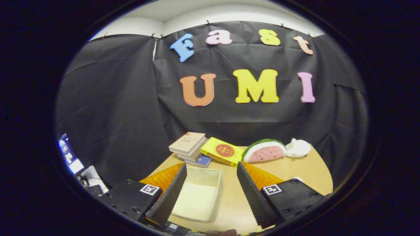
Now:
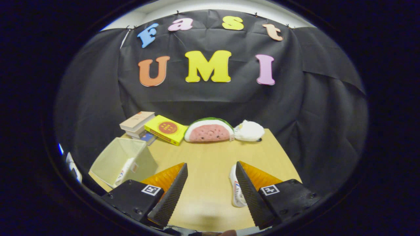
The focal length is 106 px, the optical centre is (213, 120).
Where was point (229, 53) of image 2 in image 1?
[275, 73]
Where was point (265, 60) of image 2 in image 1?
[306, 78]
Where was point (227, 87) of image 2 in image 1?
[275, 107]
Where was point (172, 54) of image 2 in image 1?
[217, 72]
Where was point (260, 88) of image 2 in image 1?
[303, 106]
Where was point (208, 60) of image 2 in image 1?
[257, 80]
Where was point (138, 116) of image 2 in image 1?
[188, 138]
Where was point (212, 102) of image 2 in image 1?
[263, 122]
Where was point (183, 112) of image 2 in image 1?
[234, 133]
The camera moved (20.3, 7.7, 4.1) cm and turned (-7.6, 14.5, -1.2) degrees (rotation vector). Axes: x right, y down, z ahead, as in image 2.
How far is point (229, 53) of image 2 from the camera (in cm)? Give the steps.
Match in image 1: (275, 73)
Lens distortion: too large to triangulate
Depth ≈ 65.6 cm
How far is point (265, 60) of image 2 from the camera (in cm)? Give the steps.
Match in image 1: (306, 78)
Lens distortion: too large to triangulate
Depth ≈ 63.6 cm
